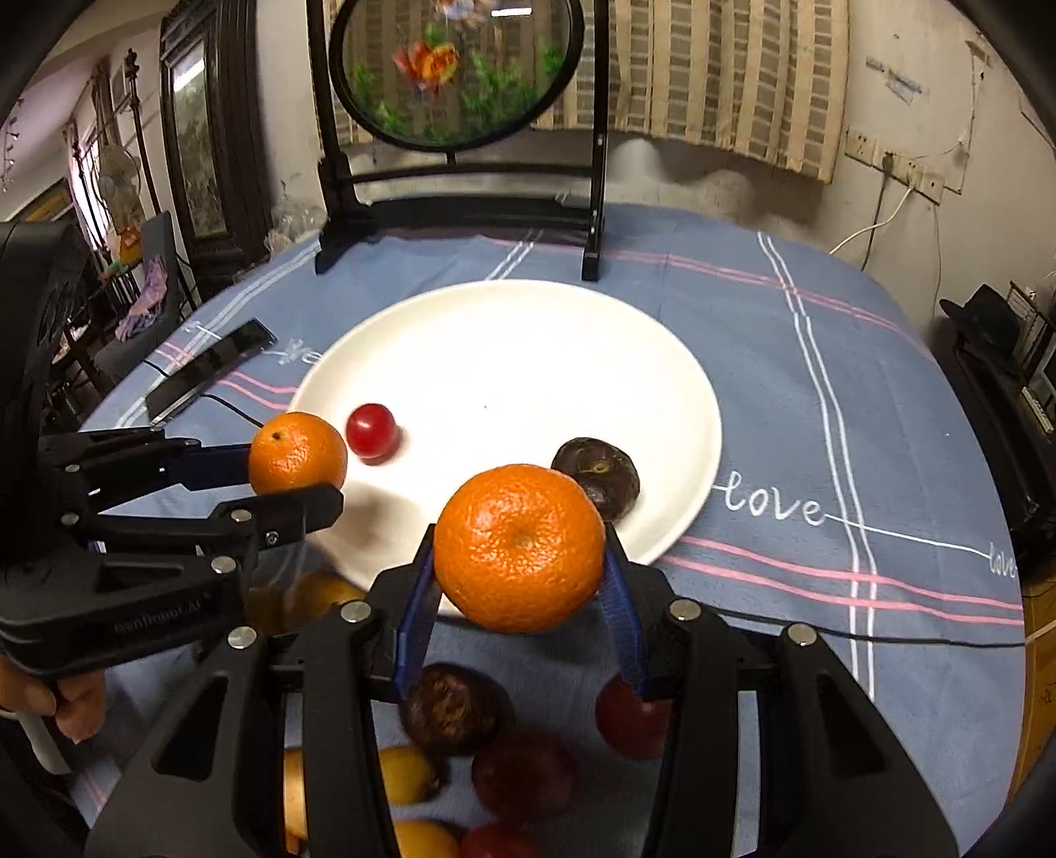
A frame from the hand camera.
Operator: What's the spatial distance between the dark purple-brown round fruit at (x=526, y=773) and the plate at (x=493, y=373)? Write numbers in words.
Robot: twenty-three centimetres
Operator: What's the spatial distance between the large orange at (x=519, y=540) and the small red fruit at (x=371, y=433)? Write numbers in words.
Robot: fifteen centimetres
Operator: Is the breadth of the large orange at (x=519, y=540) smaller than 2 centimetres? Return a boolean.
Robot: false
